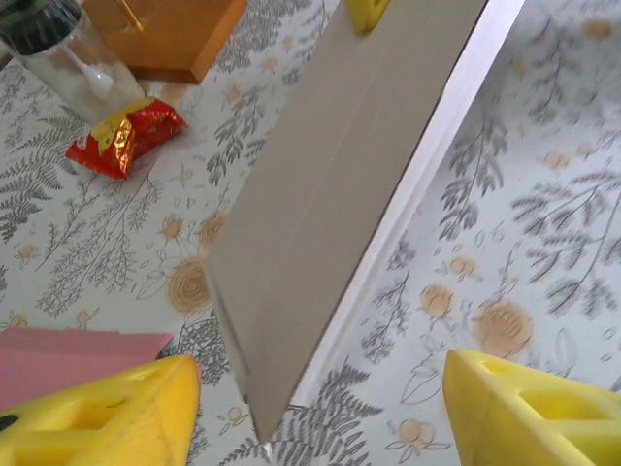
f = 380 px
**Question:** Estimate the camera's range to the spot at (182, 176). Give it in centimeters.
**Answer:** 31.3 cm

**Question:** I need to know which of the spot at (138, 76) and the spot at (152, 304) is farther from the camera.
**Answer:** the spot at (138, 76)

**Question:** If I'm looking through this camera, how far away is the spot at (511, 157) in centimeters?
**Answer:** 25.6 cm

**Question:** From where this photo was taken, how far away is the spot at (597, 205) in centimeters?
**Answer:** 22.9 cm

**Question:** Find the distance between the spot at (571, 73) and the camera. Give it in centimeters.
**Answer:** 27.6 cm

